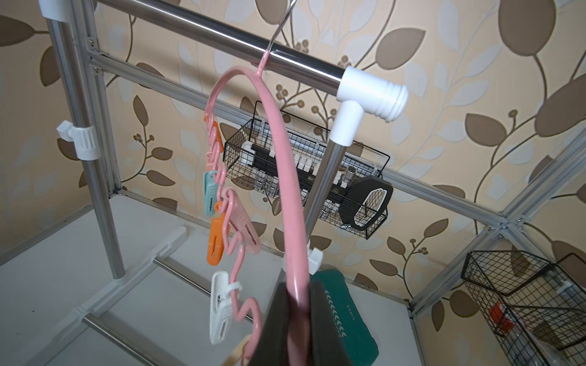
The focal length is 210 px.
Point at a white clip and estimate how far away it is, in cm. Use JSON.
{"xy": [82, 136], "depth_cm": 31.0}
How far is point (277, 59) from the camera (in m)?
0.184
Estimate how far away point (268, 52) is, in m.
0.184
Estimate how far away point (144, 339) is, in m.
0.460
